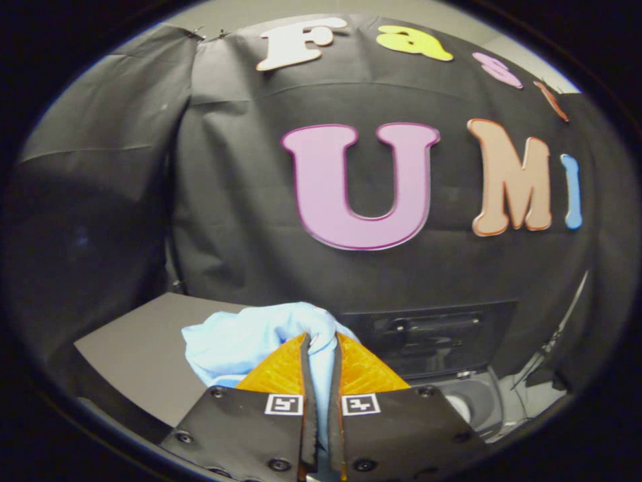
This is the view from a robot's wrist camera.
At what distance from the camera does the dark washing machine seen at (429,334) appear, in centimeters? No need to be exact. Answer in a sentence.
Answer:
The estimated depth of the dark washing machine seen at (429,334) from the camera is 32 centimeters.
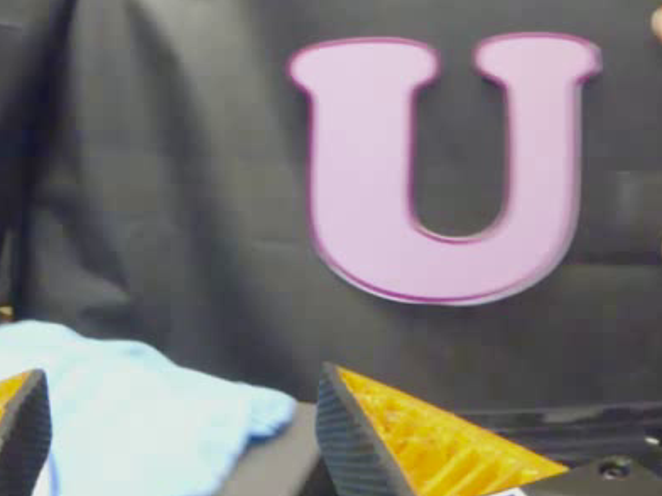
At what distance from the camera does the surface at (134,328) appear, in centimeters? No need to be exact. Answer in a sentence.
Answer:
The estimated depth of the surface at (134,328) from the camera is 60 centimeters.
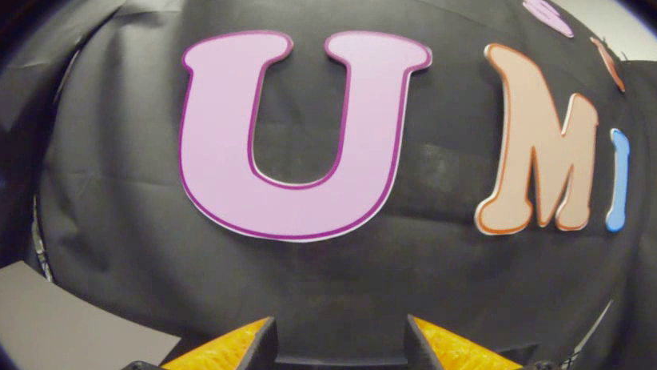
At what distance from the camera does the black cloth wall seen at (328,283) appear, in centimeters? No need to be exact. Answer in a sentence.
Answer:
The estimated depth of the black cloth wall seen at (328,283) from the camera is 30 centimeters.
